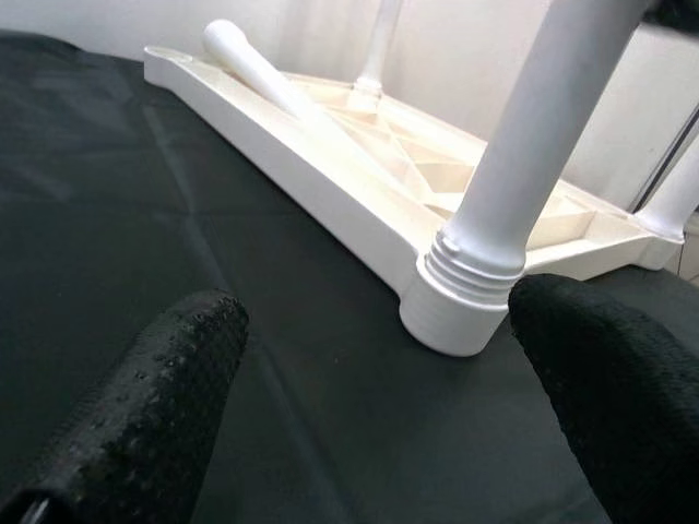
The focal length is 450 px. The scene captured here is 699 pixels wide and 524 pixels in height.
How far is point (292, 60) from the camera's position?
0.71m

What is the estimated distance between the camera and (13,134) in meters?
0.28

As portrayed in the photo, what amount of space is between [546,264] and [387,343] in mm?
126

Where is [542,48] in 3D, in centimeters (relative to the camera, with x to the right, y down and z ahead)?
(7.3, -8.4, 17.0)

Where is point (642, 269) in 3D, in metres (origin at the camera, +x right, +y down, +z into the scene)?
(0.302, 0.004, 0.460)

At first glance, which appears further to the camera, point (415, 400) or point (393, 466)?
point (415, 400)

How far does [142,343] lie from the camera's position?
0.07 m

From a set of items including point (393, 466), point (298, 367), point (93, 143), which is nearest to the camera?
point (393, 466)

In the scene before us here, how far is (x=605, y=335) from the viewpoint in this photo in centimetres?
7.0

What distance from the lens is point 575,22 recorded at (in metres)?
0.16

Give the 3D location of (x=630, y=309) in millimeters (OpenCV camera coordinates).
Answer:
(46, 7, 74)

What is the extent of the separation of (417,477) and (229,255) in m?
0.14

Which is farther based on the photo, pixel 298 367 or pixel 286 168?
pixel 286 168

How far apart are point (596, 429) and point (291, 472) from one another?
96 mm

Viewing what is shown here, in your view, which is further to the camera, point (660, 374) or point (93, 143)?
point (93, 143)

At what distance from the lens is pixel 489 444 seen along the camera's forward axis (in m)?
0.17

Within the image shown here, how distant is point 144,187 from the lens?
0.28 m

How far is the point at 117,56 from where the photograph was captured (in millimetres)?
576

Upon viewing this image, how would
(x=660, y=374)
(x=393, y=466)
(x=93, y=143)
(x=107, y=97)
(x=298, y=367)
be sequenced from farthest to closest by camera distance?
(x=107, y=97), (x=93, y=143), (x=298, y=367), (x=393, y=466), (x=660, y=374)

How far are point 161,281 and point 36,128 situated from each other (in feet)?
0.65

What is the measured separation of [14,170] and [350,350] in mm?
213

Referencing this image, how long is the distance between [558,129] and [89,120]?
34.3cm

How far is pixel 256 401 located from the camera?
158mm
